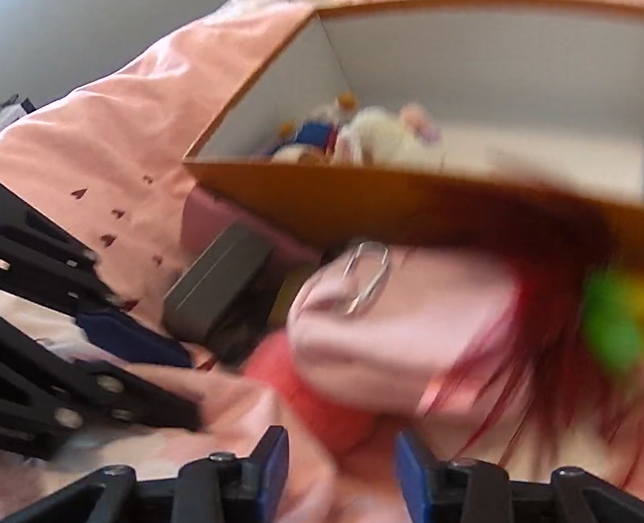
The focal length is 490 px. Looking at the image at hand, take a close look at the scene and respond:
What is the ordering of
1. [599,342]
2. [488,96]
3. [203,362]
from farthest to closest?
1. [488,96]
2. [203,362]
3. [599,342]

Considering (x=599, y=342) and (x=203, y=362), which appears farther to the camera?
(x=203, y=362)

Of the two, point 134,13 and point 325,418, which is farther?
point 134,13

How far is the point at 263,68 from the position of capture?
381 millimetres

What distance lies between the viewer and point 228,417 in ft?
0.634

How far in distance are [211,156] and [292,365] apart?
0.175m

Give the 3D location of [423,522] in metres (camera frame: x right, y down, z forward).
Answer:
(0.020, 0.050, 0.083)

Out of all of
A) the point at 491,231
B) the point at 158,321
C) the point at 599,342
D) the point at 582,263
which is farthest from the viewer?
the point at 158,321

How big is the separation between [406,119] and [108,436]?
0.295 m

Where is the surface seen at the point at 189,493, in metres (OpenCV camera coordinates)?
(-0.024, 0.041, 0.078)

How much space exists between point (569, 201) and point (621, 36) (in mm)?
217

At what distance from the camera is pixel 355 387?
21.9cm

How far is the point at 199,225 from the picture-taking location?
33.9 centimetres

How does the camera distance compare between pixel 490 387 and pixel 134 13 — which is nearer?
pixel 490 387

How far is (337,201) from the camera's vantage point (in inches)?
11.36

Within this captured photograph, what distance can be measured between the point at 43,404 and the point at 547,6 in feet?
1.316

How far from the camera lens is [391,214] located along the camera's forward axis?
0.274 metres

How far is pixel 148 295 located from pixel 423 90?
1.029 feet

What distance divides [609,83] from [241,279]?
0.334 metres

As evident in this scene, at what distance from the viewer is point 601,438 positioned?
0.171m

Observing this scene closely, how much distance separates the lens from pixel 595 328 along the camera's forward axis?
0.179 meters

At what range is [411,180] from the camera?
243mm

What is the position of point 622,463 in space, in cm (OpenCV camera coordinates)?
(12.4, 8.0, 16.1)
